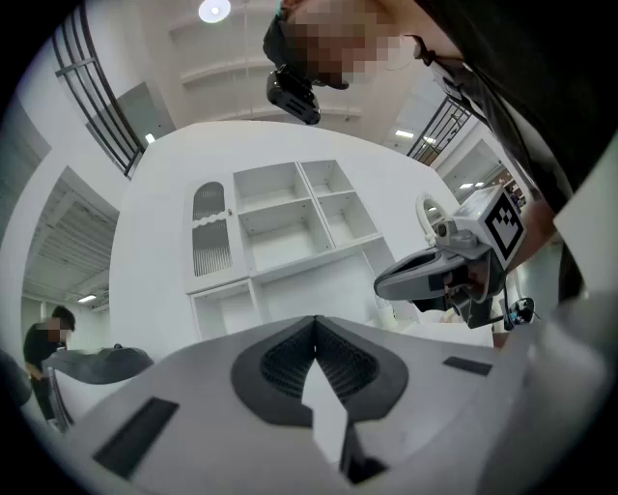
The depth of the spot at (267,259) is 85.6 cm.
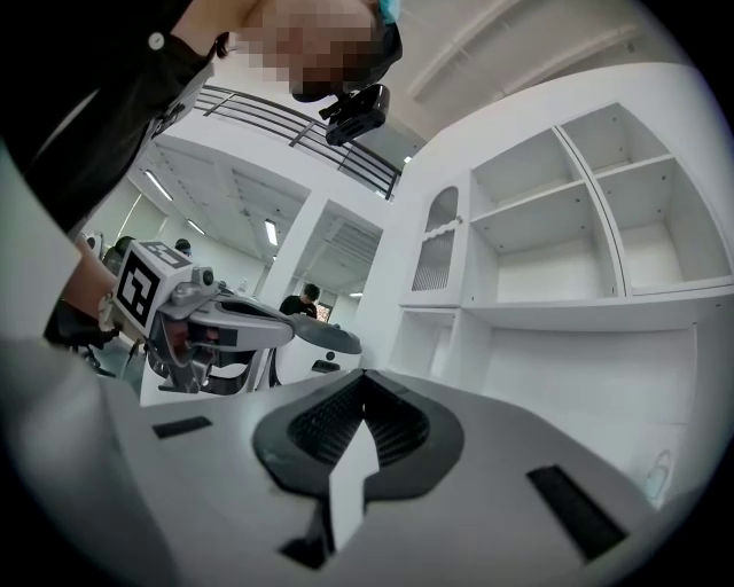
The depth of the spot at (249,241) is 419.6 cm.
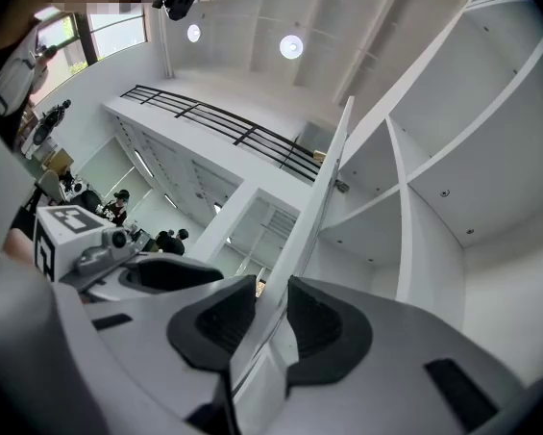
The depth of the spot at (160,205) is 540.8 cm.
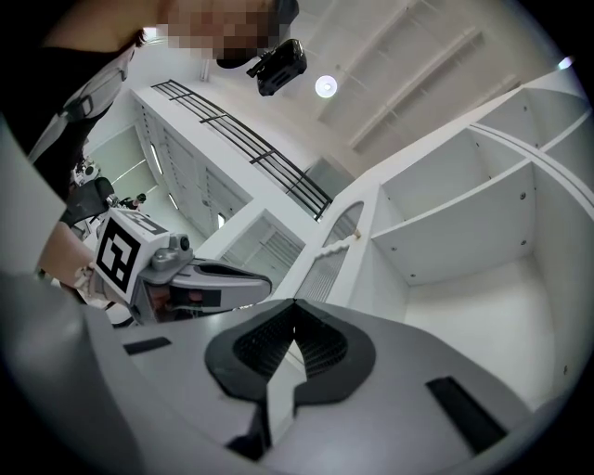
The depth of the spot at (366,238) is 33.8 cm.
